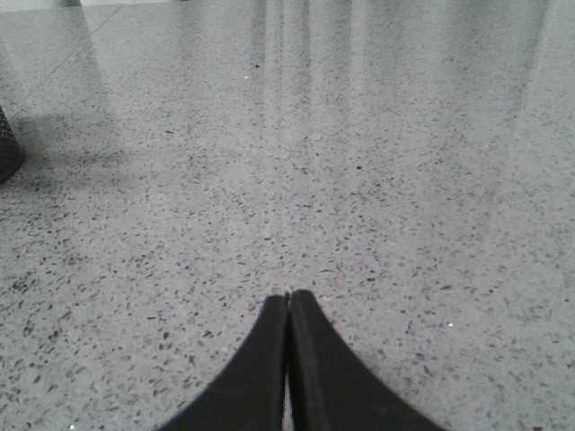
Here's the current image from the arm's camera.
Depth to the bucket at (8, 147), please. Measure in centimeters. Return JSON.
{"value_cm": 25.2}
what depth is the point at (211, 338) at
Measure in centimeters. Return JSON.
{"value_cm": 15.9}
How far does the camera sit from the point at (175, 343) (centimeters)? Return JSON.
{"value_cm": 15.8}
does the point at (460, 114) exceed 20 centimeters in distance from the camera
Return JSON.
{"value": true}
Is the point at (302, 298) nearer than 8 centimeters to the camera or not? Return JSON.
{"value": false}
